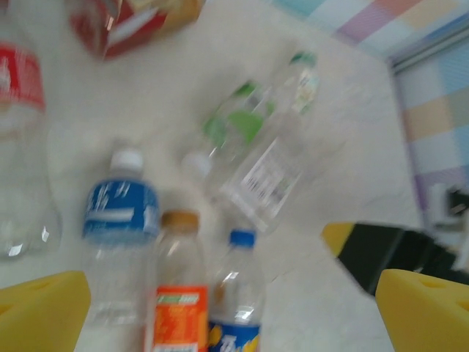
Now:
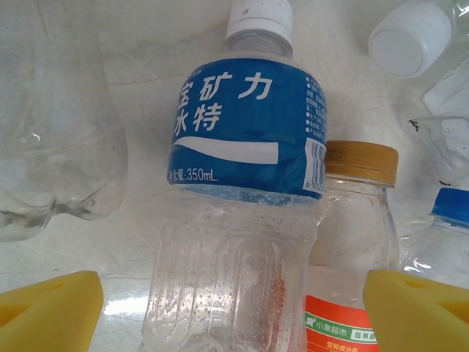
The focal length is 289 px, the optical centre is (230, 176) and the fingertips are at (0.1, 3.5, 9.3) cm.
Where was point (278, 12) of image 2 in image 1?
[132, 160]
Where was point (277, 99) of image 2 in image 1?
[131, 195]
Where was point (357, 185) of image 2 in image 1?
[180, 231]
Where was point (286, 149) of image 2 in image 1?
[135, 214]
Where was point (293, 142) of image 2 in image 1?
[139, 211]
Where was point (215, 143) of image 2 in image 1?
[105, 214]
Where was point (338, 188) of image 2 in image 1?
[171, 233]
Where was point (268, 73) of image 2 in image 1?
[126, 186]
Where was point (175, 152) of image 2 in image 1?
[87, 221]
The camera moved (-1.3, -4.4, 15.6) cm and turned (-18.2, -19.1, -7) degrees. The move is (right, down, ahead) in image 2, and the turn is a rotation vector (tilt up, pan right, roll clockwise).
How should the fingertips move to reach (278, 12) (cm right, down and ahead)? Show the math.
Match in image 1: (132, 160)
Lens distortion: small
Corrected for the turn = (132, 160) rotated by (18.2, 19.1, 7) degrees = (237, 59)
Parallax in y = 59 - 12 = 47 px
Pixels from centre = 59 - 176 = -117 px
Depth = (focal length * move down - pixels from centre * move ahead) / parallax = (289 * (-4.4) - (-117) * 15.6) / 47 = (-1271.6 - (-1825.2)) / 47 = 553.6 / 47 = 11.8 cm
Right of the camera = (x - centre x) * depth / focal length = (278 - 230) * 11.8 / 289 = 2.0 cm
Down from the camera = (y - centre y) * depth / focal length = (12 - 176) * 11.8 / 289 = -6.7 cm
From the fingertips = (right, down, depth) - fingertips = (2.0, -6.7, 11.8) - (0.1, 3.5, 9.3) = (1.9, -10.2, 2.5) cm
Between the fingers? no
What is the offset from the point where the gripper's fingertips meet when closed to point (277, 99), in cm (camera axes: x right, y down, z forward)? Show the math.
Match in image 1: (131, 195)
Lens distortion: small
Corrected for the turn = (131, 195) rotated by (18.2, 19.1, 7) degrees = (234, 96)
Parallax in x = 234 - 277 = -43 px
Pixels from centre = 234 - 230 = 4 px
Depth = (focal length * move right - pixels from centre * move ahead) / parallax = (289 * (-1.3) - 4 * 15.6) / (-43) = (-375.7 - 62.4) / (-43) = -438.1 / (-43) = 10.2 cm
Right of the camera = (x - centre x) * depth / focal length = (277 - 230) * 10.2 / 289 = 1.7 cm
Down from the camera = (y - centre y) * depth / focal length = (99 - 176) * 10.2 / 289 = -2.7 cm
From the fingertips = (right, down, depth) - fingertips = (1.7, -2.7, 10.2) - (0.1, 3.5, 9.3) = (1.6, -6.2, 0.9) cm
Between the fingers? no
